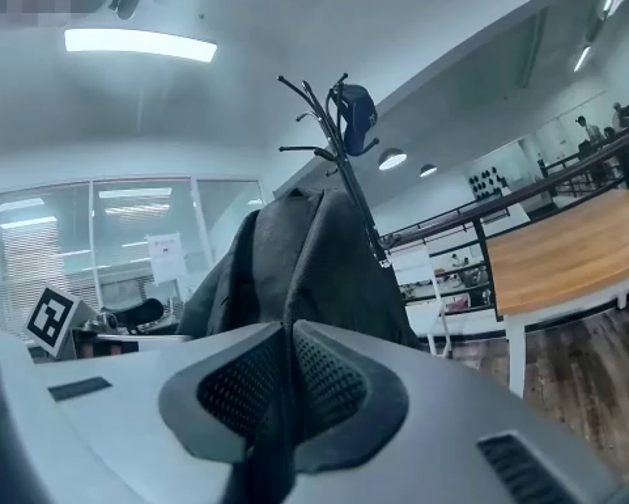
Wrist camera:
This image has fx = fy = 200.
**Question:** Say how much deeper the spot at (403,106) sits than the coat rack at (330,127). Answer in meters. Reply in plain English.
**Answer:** The spot at (403,106) sits 2.30 meters further back.

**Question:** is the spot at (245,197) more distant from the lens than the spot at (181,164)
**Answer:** yes

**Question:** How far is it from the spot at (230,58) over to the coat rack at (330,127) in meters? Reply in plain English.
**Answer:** Estimated: 2.18 meters.

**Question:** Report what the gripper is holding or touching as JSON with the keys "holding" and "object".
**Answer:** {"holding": true, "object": "dark fabric item"}

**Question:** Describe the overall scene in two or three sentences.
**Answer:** The view looks past a pair of gripper fingers into a bright indoor workspace with ceiling lights and glass partitions. A large dark draped fabric item fills the middle, with a black coat stand holding a dark blue cap behind it. On the right are a wooden-topped table, a railing and a wood-look floor, with people in the far background.

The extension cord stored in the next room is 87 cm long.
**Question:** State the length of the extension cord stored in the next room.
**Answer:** The extension cord is 87 cm long.

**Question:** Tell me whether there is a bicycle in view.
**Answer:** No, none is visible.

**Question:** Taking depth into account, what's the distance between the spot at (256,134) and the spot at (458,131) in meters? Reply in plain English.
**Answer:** They're about 4.76 meters apart.

